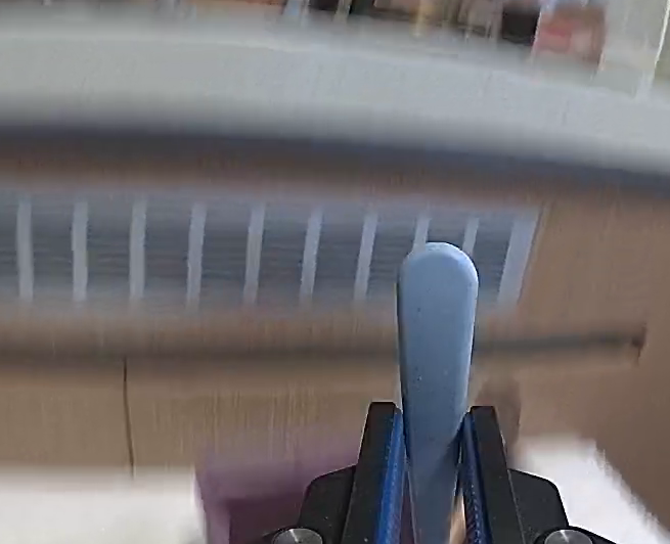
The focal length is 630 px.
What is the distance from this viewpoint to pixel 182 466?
0.461 m

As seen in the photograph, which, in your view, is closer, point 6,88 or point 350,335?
point 6,88

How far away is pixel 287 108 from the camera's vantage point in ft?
1.139

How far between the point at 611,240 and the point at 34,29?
43.6 centimetres

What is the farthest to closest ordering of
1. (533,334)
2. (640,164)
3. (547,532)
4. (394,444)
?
(533,334), (640,164), (394,444), (547,532)

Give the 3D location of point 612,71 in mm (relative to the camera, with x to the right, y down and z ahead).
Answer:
(495, -367, 1020)

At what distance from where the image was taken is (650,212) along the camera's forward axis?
1.537 ft

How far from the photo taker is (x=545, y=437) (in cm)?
53.7

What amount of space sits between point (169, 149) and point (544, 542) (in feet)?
1.088

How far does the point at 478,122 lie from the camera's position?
376mm

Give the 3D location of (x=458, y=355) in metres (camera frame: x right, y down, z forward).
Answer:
(0.022, 0.015, 0.112)

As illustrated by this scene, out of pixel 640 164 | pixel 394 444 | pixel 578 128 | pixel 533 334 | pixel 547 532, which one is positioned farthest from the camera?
pixel 533 334

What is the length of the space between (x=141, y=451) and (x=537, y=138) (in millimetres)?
361

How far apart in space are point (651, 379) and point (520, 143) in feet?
0.972

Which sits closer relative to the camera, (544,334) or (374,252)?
(374,252)

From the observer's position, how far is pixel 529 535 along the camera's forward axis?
0.280ft

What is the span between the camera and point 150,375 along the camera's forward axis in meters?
0.427

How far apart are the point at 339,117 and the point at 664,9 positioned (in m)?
0.969

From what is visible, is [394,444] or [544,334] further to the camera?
[544,334]

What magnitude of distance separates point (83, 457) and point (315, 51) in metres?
0.333

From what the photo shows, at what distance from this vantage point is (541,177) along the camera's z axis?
43.1 cm

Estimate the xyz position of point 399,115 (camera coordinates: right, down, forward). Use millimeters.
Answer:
(37, -93, 364)

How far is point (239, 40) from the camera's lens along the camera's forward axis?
0.325m
